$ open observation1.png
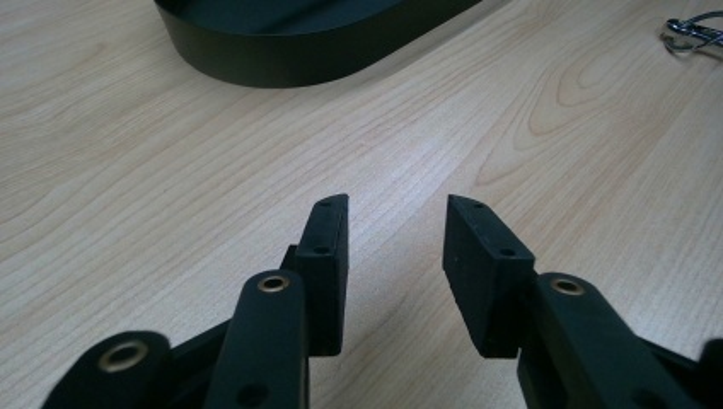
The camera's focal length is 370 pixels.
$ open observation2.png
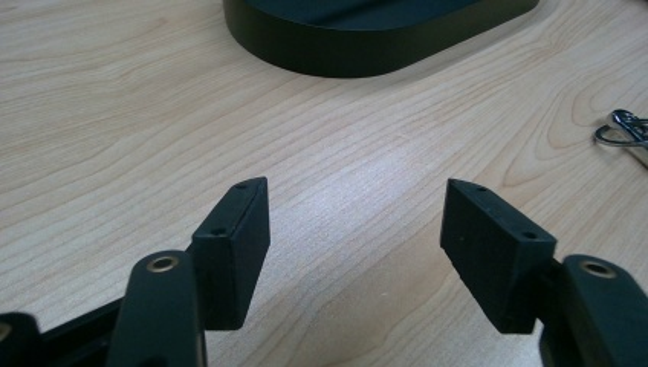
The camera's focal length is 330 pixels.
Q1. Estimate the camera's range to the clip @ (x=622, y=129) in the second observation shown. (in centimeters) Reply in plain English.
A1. Estimated at 18.1 cm.

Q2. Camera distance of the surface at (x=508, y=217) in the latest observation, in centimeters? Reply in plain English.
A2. Looks like 7.5 cm.

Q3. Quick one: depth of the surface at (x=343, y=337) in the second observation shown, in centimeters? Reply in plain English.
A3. 11.6 cm or so.

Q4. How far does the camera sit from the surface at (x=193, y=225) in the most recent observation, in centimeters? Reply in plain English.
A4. 13.6 cm.

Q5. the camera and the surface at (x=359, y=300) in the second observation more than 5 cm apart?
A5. yes

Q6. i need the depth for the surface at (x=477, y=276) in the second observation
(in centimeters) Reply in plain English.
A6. 8.2 cm.

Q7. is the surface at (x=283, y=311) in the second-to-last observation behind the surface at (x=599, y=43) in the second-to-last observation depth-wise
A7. no

